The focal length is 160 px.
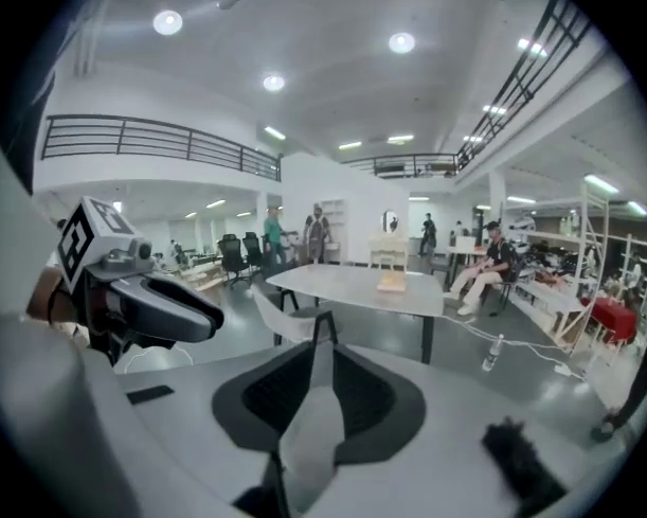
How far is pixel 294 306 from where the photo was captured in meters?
1.268

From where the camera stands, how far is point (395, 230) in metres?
3.739

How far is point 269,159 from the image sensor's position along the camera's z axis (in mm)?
4425

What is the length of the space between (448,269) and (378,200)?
231.9cm

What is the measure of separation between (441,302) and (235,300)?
9.552 feet

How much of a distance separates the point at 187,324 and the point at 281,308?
45.39 inches

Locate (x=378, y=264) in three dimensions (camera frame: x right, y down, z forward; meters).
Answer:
(1.449, 0.135, 4.043)

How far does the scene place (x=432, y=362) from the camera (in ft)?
3.503

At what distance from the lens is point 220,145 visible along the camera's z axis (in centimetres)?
303.7

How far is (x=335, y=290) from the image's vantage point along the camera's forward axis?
0.927 m

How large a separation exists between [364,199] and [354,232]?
89.6cm

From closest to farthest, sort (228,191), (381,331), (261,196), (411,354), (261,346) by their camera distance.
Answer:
(411,354), (261,346), (381,331), (228,191), (261,196)

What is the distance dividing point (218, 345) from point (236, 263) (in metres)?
2.248

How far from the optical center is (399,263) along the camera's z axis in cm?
376.2

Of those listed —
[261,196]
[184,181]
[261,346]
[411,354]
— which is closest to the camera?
[411,354]

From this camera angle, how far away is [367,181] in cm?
379.9

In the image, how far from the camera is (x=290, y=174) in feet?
14.957

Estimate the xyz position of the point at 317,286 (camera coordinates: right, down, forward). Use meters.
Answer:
(-0.041, 0.177, 1.008)

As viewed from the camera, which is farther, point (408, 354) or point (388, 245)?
point (388, 245)

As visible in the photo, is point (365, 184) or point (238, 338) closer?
point (238, 338)

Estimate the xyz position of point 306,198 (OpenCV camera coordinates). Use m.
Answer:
(-0.493, -1.763, 4.472)

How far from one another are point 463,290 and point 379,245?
2.073 meters

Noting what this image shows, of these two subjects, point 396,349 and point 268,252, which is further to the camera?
point 268,252
